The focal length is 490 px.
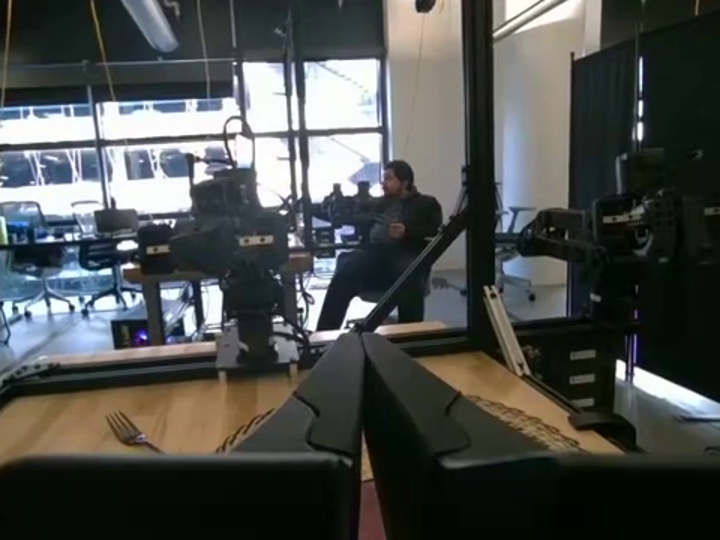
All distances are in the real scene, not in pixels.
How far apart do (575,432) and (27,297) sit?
4403 mm

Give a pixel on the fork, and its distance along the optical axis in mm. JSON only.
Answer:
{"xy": [132, 432], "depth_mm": 565}

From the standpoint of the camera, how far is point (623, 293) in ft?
2.796

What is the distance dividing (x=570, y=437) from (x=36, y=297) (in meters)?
4.394

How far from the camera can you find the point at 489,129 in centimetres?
76.3

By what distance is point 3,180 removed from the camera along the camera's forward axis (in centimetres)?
378.4

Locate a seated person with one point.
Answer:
[393, 225]

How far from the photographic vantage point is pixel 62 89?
148.57 inches

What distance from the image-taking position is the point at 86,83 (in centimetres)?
378.8

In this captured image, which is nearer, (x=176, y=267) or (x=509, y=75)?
(x=176, y=267)

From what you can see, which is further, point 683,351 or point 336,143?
point 336,143

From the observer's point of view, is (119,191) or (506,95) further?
(506,95)

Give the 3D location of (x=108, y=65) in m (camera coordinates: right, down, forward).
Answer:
(-2.056, -1.678, 3.802)

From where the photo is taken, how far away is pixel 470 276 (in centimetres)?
79.3

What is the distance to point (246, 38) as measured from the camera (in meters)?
3.900

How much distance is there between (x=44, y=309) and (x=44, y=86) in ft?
6.143

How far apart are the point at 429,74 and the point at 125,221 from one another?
2848mm

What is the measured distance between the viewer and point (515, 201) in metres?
4.463

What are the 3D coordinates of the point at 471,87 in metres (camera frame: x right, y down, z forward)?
(0.167, -0.276, 0.752)
